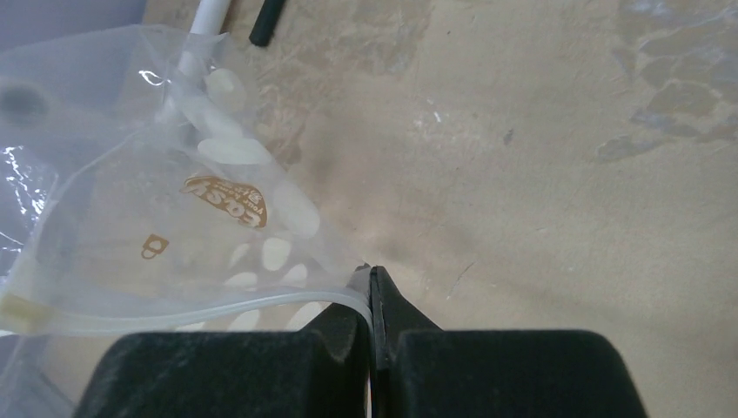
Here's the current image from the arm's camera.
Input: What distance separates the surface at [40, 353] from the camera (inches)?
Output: 18.6 in.
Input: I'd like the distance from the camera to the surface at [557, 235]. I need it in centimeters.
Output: 22.7 cm.
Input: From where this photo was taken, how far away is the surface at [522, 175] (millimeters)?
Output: 241 mm.
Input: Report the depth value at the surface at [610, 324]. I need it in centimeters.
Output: 20.9 cm.
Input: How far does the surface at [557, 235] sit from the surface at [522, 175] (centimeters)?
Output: 4.3 cm.
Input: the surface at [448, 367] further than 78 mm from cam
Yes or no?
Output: No.
